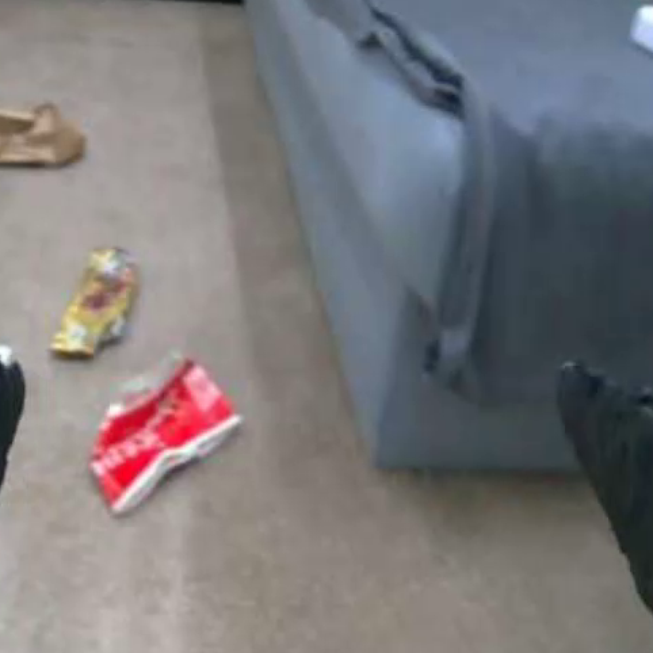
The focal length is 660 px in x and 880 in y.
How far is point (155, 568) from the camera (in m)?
0.616
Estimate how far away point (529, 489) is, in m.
0.720
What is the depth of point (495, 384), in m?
0.573
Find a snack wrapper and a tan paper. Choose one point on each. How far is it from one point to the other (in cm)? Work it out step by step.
Snack wrapper: pixel (174, 416), depth ≈ 71.1 cm
Tan paper: pixel (30, 138), depth ≈ 110.7 cm
Difference across the image ≈ 44.0 cm
Depth difference = 110.7 - 71.1 = 39.6 cm
Total distance = √(difference across the image² + depth difference²) = √(44.0² + 39.6²) = 59.2 cm
